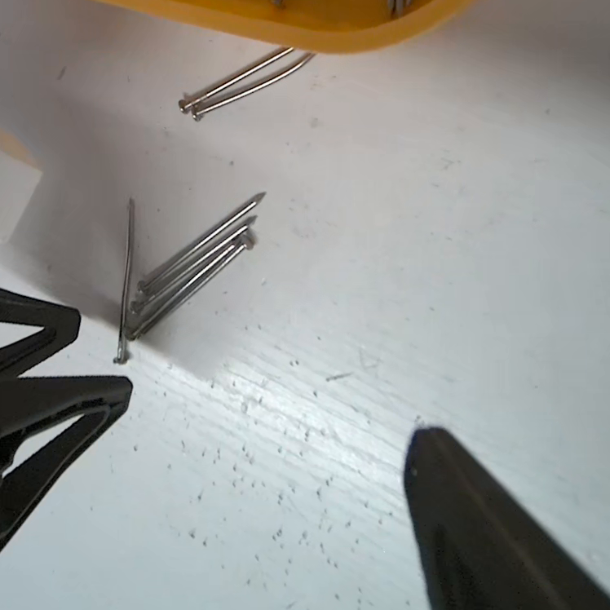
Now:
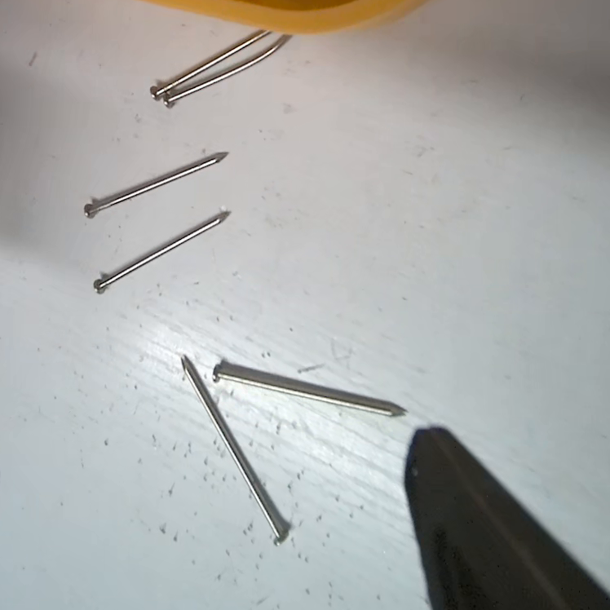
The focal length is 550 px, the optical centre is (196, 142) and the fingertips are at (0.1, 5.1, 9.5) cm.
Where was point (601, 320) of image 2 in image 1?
out of view
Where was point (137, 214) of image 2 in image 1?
[165, 225]
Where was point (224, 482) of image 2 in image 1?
[253, 488]
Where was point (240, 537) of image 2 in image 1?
[270, 543]
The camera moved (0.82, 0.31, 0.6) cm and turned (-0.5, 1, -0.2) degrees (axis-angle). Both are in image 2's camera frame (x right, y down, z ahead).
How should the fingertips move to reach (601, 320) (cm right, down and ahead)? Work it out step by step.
Match in image 1: out of view, so can't triangulate
Depth by eye ≈ 17.4 cm
Right of the camera ≈ 12.8 cm
Down from the camera ≈ 5.3 cm
Offset = (right, down, depth) - fingertips = (12.8, 5.3, 17.4) - (0.1, 5.1, 9.5) = (12.7, 0.2, 7.9) cm
Between the fingers? no
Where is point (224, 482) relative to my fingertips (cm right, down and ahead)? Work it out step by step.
Match in image 1: (253, 488)
Lens distortion: small
Corrected for the turn = (253, 488) rotated by (0.5, -1, 0.2) degrees = (242, 481)
Disparity in x = 242 - 224 = 18 px
Pixels from centre = 242 - 196 = 46 px
Depth = (focal length * move right - pixels from centre * move ahead) / disparity = (550 * 0.82 - 46 * 0.6) / 18 = (451 - 27.6) / 18 = 423.4 / 18 = 23.5 cm
Right of the camera ≈ 1.2 cm
Down from the camera ≈ 13.6 cm
Offset = (right, down, depth) - fingertips = (1.2, 13.6, 23.5) - (0.1, 5.1, 9.5) = (1.1, 8.5, 14.0) cm
Between the fingers? no
